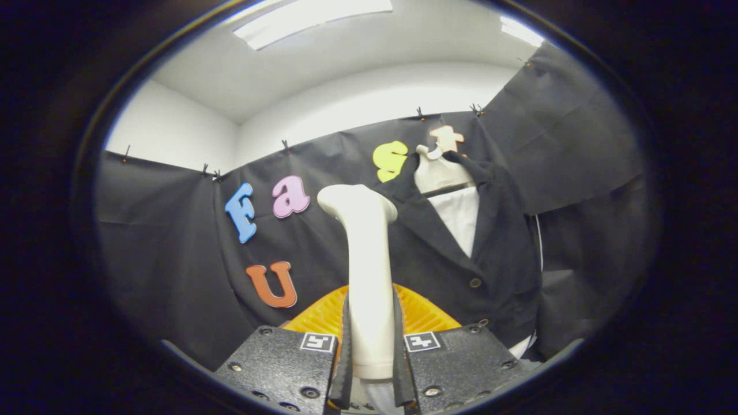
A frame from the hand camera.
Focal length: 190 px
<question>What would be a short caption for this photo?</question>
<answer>Gripper holding a white object indoors</answer>
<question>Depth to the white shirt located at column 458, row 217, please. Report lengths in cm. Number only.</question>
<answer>35.5</answer>
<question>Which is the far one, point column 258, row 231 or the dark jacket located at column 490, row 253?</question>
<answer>point column 258, row 231</answer>
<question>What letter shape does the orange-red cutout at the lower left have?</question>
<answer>It is shaped like the letter U.</answer>
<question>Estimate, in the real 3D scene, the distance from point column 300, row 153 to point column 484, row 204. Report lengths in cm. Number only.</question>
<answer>88.9</answer>
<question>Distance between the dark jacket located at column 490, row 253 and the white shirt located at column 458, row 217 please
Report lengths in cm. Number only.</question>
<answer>11.4</answer>
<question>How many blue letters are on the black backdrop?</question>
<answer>There is one blue letter.</answer>
